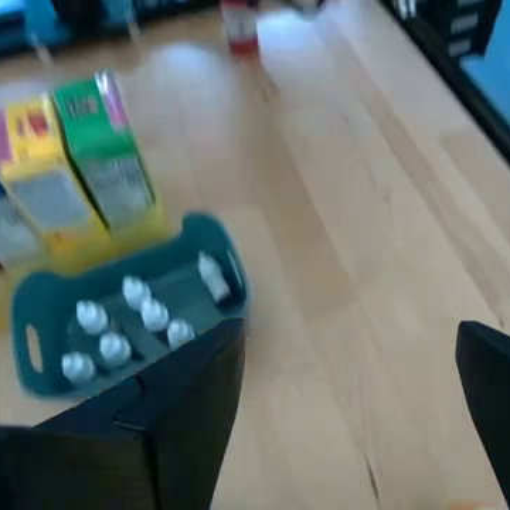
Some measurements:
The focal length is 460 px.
Which sideways direction should the gripper take to line up with the green carton at pixel (102, 150)?

left

How far should the yellow carton at pixel (37, 176) move left/right, up/down and forward/back, in the camera's frame, to reach where the green carton at pixel (102, 150) is? (in cm) No need to be exact. Count left and up and forward as positive.

-4, 2, 1

